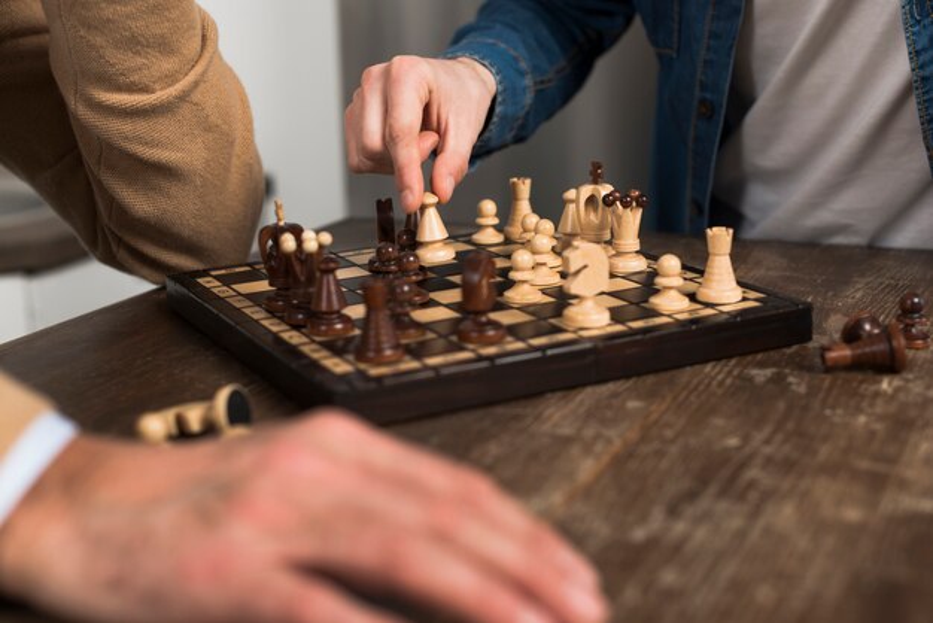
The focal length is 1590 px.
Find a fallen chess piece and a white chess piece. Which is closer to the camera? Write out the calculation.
Fallen chess piece: at (198, 418), depth ~ 84.8 cm
White chess piece: at (586, 285), depth ~ 95.2 cm
Depths: 84.8 < 95.2
Closer to the camera: fallen chess piece
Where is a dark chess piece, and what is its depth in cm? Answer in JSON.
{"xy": [277, 260], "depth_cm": 101.9}
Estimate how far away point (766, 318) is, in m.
0.97
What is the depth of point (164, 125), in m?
1.17
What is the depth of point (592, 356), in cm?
91.5
